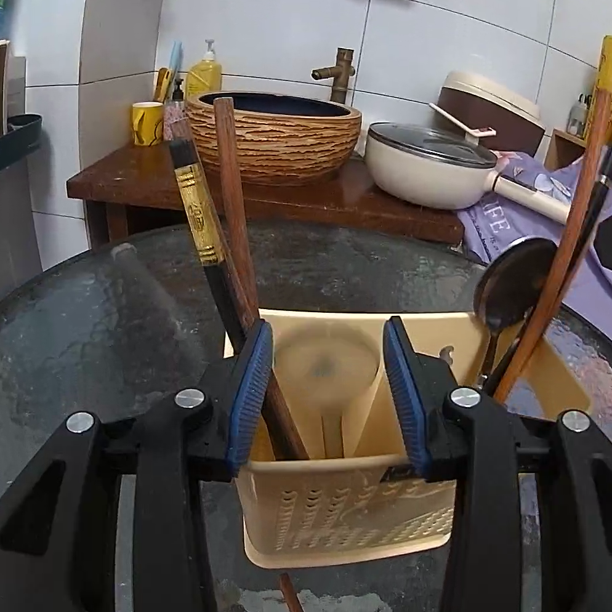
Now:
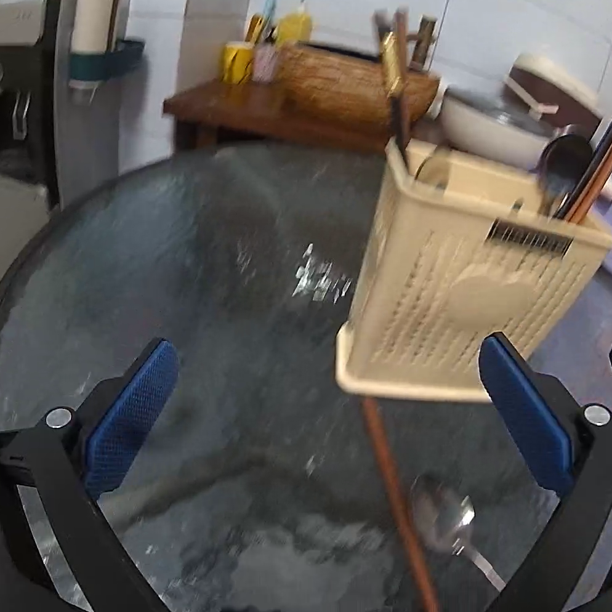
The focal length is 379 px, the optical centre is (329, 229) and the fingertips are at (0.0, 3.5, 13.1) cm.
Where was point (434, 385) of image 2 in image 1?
[366, 550]
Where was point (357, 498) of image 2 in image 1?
out of view
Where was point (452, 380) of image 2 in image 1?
[385, 545]
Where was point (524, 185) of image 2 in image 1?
[454, 319]
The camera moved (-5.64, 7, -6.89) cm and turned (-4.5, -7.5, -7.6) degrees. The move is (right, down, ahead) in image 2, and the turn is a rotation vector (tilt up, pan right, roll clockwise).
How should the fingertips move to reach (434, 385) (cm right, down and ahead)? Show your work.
Match in image 1: (366, 550)
Lens distortion: too large to triangulate
Estimated depth: about 24.6 cm
Right of the camera: about 7.5 cm
Down from the camera: about 11.1 cm
Offset = (right, down, depth) - fingertips = (7.5, 11.1, 24.6) - (0.0, 3.5, 13.1) = (7.5, 7.6, 11.5) cm
Between the fingers? no
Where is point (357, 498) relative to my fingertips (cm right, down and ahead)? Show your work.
Match in image 1: out of view, so can't triangulate
Estimated depth: about 17.8 cm
Right of the camera: about 1.6 cm
Down from the camera: about 15.6 cm
Offset = (right, down, depth) - fingertips = (1.6, 15.6, 17.8) - (0.0, 3.5, 13.1) = (1.6, 12.1, 4.7) cm
Between the fingers? no
